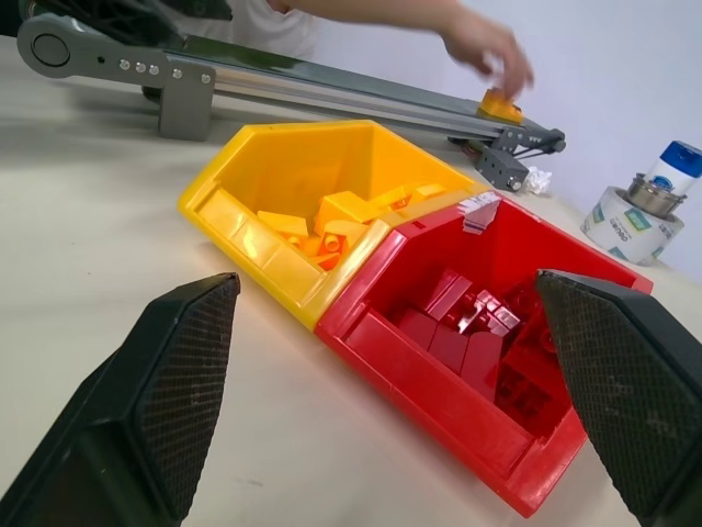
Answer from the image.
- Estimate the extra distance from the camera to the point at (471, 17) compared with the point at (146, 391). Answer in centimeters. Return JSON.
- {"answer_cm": 46.5}
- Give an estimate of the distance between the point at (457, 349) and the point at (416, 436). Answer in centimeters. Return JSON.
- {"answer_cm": 5.1}
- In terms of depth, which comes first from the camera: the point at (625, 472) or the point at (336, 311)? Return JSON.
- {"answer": "point at (625, 472)"}
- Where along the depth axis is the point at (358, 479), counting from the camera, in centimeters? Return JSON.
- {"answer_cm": 18.0}
